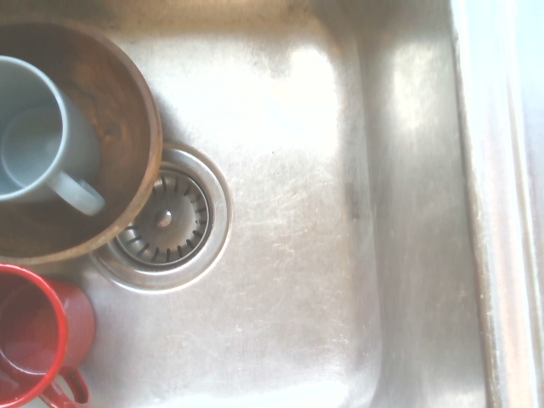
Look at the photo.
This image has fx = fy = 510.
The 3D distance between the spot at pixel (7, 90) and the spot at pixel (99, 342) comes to 181 mm.
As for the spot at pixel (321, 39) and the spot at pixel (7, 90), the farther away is the spot at pixel (321, 39).
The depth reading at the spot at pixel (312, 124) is 380 mm.
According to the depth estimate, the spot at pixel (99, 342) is 369 mm from the camera.
